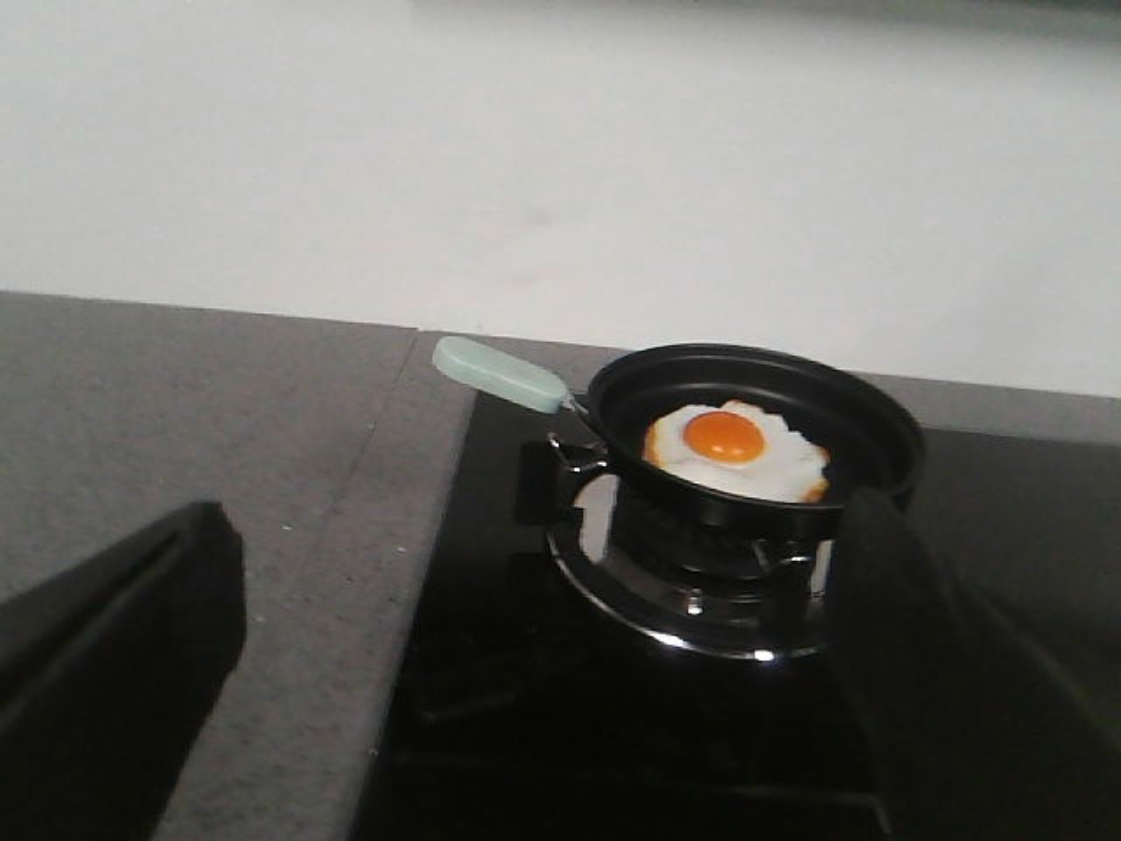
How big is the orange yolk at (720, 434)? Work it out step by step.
True size ≈ 3.7 cm
Edge pixels: (691, 422), (760, 452)
Apparent size = √((760 − 691)² + (452 − 422)²) = 75 px
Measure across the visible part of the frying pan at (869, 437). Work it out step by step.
True size ≈ 22.1 cm
Edge pixels: (435, 361), (914, 481)
Apparent size = √((914 − 435)² + (481 − 361)²) = 494 px
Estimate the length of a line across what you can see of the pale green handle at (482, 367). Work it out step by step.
True size ≈ 6.5 cm
Edge pixels: (434, 349), (567, 399)
Apparent size = √((567 − 434)² + (399 − 349)²) = 142 px
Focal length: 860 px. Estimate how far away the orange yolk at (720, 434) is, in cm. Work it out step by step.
Distance from the camera = focal length × true size / apparent size = 860 × 3.7 / 75 = 42.4 cm
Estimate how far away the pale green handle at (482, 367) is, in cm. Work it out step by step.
Distance from the camera = focal length × true size / apparent size = 860 × 6.5 / 142 = 39.4 cm
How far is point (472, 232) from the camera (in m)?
0.674
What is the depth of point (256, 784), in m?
0.317
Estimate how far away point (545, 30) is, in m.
0.603
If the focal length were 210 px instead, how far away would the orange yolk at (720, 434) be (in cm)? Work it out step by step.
Distance from the camera = focal length × true size / apparent size = 210 × 3.7 / 75 = 10.4 cm
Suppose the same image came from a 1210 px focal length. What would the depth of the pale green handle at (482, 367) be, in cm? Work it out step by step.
Distance from the camera = focal length × true size / apparent size = 1210 × 6.5 / 142 = 55.4 cm
